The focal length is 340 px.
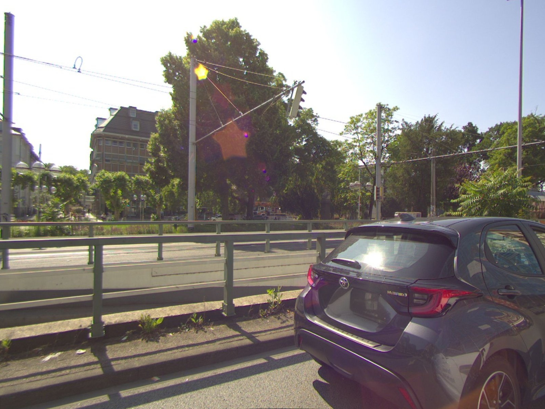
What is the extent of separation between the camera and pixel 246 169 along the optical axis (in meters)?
24.8

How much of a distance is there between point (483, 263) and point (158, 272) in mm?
7140

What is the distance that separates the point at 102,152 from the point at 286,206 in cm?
3844

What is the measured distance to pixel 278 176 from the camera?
2436 centimetres

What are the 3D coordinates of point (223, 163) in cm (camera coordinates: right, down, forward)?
(-343, -276, 2363)

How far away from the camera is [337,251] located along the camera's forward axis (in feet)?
7.49

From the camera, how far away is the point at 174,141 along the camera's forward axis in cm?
2194

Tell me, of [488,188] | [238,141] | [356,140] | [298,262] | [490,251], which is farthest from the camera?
[356,140]

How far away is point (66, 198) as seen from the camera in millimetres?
45094

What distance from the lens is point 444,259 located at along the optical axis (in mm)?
3652

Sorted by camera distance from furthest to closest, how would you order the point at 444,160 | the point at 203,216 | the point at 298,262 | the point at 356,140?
the point at 203,216 > the point at 356,140 > the point at 444,160 > the point at 298,262

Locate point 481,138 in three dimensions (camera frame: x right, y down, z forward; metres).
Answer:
(45.42, -13.67, 71.34)

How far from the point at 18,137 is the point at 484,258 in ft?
241

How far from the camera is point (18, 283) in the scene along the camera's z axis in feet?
22.3

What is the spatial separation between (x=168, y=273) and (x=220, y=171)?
50.5 feet

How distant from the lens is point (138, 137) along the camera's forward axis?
68.9 metres

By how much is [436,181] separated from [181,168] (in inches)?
1016

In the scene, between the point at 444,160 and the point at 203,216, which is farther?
the point at 203,216

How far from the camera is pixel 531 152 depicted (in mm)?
46213

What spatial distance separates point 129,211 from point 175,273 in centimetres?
6037

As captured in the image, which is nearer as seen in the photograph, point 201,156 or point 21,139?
point 201,156

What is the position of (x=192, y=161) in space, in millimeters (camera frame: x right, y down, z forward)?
(-4668, -2412, 19774)
